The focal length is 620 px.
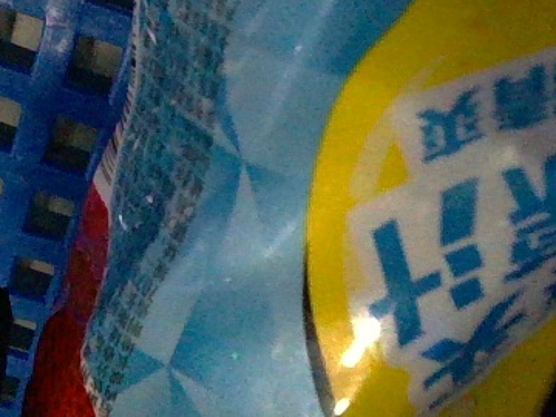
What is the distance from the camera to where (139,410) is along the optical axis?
0.200 feet

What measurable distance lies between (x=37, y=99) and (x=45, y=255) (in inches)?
1.18

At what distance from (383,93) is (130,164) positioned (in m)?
0.030

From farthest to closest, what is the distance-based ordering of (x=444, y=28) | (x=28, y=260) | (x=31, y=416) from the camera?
(x=28, y=260) > (x=31, y=416) > (x=444, y=28)

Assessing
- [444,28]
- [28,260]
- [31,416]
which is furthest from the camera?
[28,260]

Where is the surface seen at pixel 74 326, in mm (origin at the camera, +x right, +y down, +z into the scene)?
(-24, 14, 71)

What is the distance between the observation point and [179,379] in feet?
0.190

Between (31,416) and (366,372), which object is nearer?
(366,372)

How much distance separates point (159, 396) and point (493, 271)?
1.27 inches

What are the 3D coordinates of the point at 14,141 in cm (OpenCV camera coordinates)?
(-4.5, -1.1, 10.0)

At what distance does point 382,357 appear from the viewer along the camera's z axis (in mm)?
53

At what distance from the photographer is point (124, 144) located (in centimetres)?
6.6

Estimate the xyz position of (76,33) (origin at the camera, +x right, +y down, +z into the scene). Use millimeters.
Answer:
(-32, -28, 93)

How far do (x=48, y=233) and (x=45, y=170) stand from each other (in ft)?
0.041

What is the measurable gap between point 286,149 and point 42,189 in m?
0.070

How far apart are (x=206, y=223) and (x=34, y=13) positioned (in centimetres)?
5.8

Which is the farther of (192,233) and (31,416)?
(31,416)

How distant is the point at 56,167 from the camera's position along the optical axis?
103mm

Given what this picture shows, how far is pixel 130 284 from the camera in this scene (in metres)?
0.061

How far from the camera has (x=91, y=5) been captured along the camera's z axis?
3.58 inches

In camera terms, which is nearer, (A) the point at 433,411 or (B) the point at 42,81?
(A) the point at 433,411

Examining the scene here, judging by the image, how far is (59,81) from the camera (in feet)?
0.317

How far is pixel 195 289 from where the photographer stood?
5.5 cm
